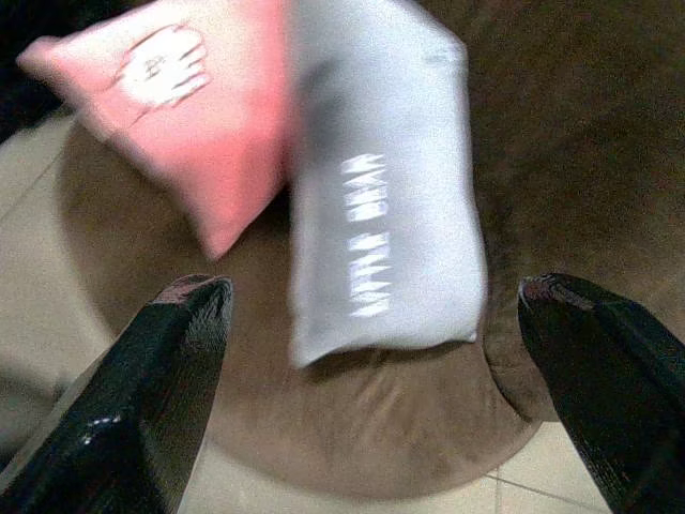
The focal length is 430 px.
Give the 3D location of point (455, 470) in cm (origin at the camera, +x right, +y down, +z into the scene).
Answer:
(13.3, 24.9, 49.1)

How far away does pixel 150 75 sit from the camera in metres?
0.442

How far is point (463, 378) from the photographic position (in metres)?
0.532

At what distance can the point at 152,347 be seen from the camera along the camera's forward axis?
6.6cm

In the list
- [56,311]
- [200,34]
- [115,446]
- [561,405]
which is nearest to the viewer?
[115,446]

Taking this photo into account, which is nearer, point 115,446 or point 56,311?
point 115,446

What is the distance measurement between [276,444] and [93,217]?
34.7 cm

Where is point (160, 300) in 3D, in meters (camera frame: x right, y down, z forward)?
(-0.034, 0.009, 0.082)

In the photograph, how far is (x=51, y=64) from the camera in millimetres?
450

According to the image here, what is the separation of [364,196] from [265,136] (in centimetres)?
17.4

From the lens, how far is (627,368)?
0.221 feet

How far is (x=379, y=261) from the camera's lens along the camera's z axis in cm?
35.9

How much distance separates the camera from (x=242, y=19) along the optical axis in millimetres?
467

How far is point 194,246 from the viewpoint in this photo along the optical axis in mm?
515

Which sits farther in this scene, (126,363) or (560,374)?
(560,374)

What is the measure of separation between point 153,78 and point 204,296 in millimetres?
436

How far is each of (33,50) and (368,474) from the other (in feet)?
1.872

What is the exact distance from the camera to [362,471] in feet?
1.539

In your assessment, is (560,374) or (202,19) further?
(202,19)

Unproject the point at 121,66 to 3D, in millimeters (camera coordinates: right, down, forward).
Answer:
(-220, -188, 440)

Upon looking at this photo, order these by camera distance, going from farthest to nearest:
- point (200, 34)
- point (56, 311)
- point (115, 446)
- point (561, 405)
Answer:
point (56, 311) > point (200, 34) > point (561, 405) > point (115, 446)

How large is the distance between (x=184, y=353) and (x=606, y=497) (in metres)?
0.076

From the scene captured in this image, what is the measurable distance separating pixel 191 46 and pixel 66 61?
12.7 centimetres
